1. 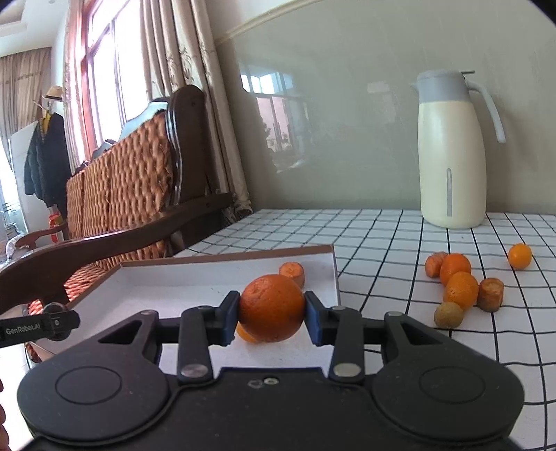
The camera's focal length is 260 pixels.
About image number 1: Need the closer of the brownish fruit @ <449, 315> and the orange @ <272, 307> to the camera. The orange
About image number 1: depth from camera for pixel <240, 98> 0.665 metres
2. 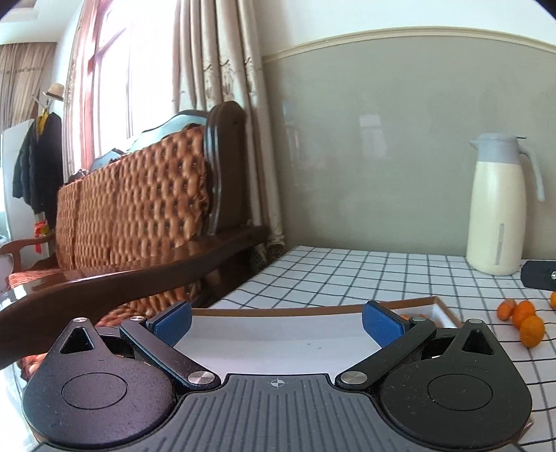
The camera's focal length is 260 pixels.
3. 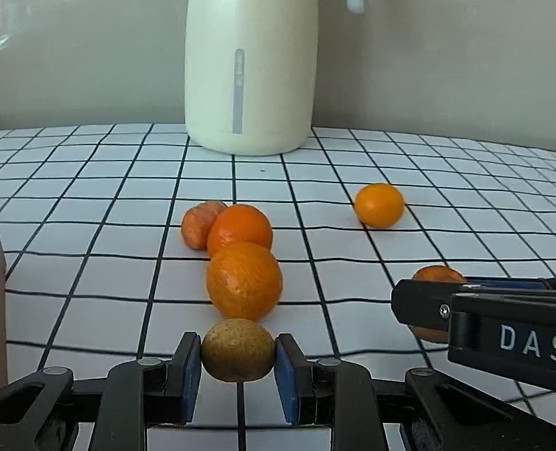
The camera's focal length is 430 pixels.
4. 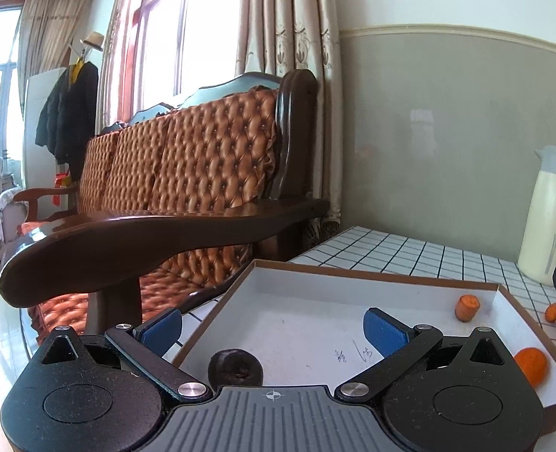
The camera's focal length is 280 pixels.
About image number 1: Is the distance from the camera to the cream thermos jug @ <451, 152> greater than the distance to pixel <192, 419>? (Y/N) Y
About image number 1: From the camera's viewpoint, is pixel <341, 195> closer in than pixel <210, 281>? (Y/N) N
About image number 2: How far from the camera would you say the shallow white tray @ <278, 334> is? 0.296 metres
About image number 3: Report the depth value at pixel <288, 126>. 0.407 metres
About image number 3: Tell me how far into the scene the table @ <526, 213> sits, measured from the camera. 0.361 metres
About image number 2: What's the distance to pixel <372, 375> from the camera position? 0.060 metres
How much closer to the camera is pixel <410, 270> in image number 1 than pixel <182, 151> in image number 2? 0.328 metres
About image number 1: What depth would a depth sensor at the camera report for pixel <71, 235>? 1.378 metres
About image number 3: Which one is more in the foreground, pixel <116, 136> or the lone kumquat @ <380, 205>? The lone kumquat @ <380, 205>
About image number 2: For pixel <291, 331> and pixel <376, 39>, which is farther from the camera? Pixel <376, 39>
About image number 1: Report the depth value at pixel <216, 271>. 0.333 metres
